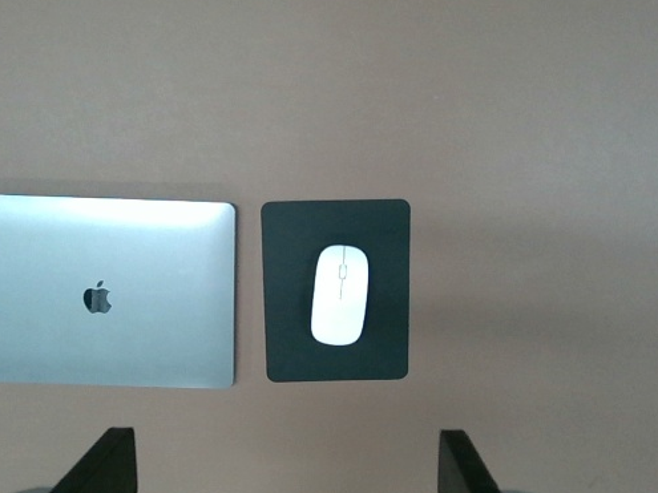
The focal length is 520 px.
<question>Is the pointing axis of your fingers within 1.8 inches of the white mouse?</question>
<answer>yes</answer>
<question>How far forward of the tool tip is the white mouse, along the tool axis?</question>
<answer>15.5 inches</answer>
